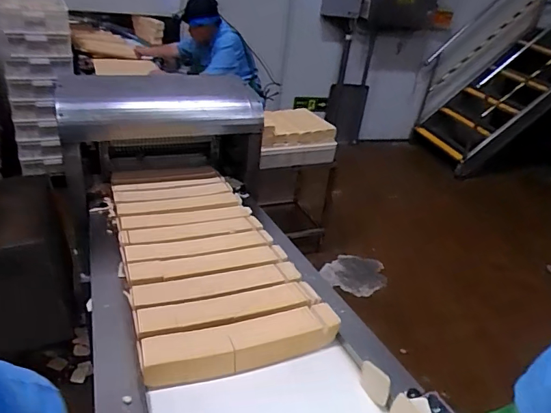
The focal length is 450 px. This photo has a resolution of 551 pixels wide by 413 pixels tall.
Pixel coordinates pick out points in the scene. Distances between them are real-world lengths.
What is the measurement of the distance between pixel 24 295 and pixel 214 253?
0.955m

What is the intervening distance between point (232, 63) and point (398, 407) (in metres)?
2.306

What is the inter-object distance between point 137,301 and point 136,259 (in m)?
0.165

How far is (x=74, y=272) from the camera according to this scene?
1.675 m

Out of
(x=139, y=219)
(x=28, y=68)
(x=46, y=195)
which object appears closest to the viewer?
(x=139, y=219)

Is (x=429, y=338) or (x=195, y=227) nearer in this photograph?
(x=195, y=227)

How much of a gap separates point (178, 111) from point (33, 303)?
3.066ft

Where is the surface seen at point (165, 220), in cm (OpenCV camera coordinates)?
(-31.8, 4.1, 130.8)

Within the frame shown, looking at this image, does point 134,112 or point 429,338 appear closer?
point 134,112

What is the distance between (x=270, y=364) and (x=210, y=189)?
0.786m

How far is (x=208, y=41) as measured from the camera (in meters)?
2.668

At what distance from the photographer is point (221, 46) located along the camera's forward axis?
2.645 meters

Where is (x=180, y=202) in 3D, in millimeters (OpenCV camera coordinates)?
(-307, -14, 1467)

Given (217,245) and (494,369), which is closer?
(217,245)

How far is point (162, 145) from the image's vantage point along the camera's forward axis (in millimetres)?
1598

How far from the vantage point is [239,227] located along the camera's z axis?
1.289 m

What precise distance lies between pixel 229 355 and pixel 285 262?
352 millimetres

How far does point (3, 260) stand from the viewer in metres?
1.640

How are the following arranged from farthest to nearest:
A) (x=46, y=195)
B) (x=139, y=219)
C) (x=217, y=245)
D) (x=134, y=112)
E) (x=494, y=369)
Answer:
(x=494, y=369) > (x=46, y=195) > (x=134, y=112) > (x=139, y=219) > (x=217, y=245)

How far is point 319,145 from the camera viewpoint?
2.418 m

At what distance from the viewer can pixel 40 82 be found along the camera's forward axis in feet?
8.367

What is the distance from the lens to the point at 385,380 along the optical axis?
78.3 cm

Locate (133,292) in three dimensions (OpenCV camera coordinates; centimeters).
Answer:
(-30.6, 18.5, 97.4)
